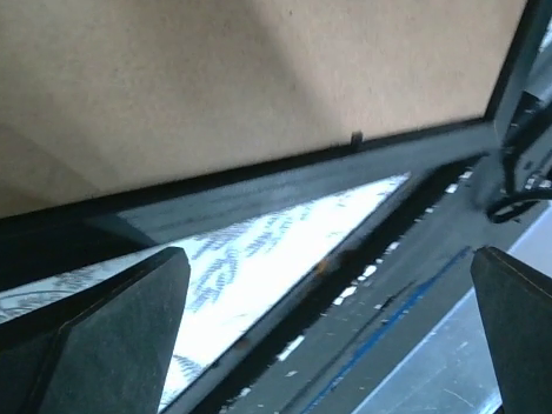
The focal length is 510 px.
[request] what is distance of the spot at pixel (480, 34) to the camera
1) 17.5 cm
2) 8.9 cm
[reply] 1
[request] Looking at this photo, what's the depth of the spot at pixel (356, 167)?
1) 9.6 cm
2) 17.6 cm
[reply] 2
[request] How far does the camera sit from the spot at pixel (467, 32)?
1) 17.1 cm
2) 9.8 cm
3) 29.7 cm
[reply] 1
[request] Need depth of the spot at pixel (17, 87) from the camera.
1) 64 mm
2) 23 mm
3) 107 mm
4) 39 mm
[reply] 3
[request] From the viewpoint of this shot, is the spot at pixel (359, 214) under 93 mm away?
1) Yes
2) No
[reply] 2
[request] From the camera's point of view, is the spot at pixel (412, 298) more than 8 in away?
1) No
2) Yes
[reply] 2
